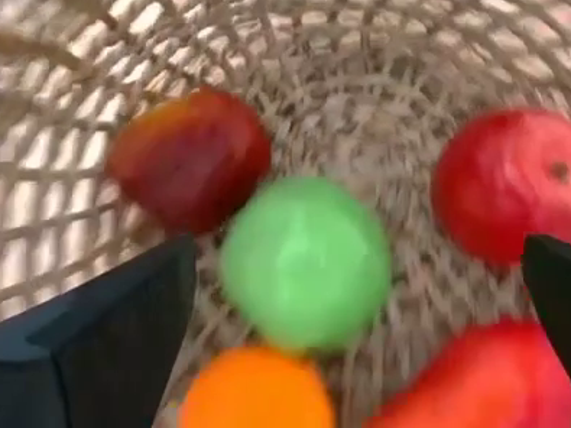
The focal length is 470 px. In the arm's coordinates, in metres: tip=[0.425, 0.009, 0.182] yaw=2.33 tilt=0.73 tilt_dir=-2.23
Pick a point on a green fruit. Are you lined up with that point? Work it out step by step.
Green fruit: pixel (305, 262)
Going straight down, the gripper lands at: (378, 298)
Offset right in the image ≈ -0.030 m
Offset up in the image ≈ 0.013 m
Image right, in the arm's axes = (cos(yaw), sin(yaw)) = (cos(2.33), sin(2.33)) = (-0.688, 0.725)
Image up, in the arm's axes = (-sin(yaw), cos(yaw)) = (-0.725, -0.688)
Move = offset right × image right + offset up × image up = -0.030 × (-0.688, 0.725) + 0.013 × (-0.725, -0.688) = (0.011, -0.031) m
New position = tip + move = (0.425, 0.009) + (0.011, -0.031) = (0.436, -0.022) m
Distance to move = √(0.011² + (-0.031)²) = 0.033 m
Lined up (within 0.02 m)? 0.033 ≥ 0.02, so no
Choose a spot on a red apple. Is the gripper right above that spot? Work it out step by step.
Red apple: pixel (518, 182)
Going straight down, the gripper lands at: (378, 298)
Offset right in the image ≈ 0.064 m
Offset up in the image ≈ 0.049 m
Image right, in the arm's axes = (cos(yaw), sin(yaw)) = (cos(2.33), sin(2.33)) = (-0.688, 0.725)
Image up, in the arm's axes = (-sin(yaw), cos(yaw)) = (-0.725, -0.688)
Move = offset right × image right + offset up × image up = 0.064 × (-0.688, 0.725) + 0.049 × (-0.725, -0.688) = (-0.080, 0.013) m
New position = tip + move = (0.425, 0.009) + (-0.080, 0.013) = (0.345, 0.022) m
Distance to move = √((-0.080)² + 0.013²) = 0.081 m
Lined up (within 0.02 m)? 0.081 ≥ 0.02, so no
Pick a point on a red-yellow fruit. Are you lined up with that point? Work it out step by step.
Red-yellow fruit: pixel (190, 158)
Going straight down, the gripper lands at: (378, 298)
Offset right in the image ≈ -0.092 m
Offset up in the image ≈ 0.070 m
Image right, in the arm's axes = (cos(yaw), sin(yaw)) = (cos(2.33), sin(2.33)) = (-0.688, 0.725)
Image up, in the arm's axes = (-sin(yaw), cos(yaw)) = (-0.725, -0.688)
Move = offset right × image right + offset up × image up = -0.092 × (-0.688, 0.725) + 0.070 × (-0.725, -0.688) = (0.013, -0.115) m
New position = tip + move = (0.425, 0.009) + (0.013, -0.115) = (0.438, -0.106) m
Distance to move = √(0.013² + (-0.115)²) = 0.116 m
Lined up (within 0.02 m)? 0.116 ≥ 0.02, so no
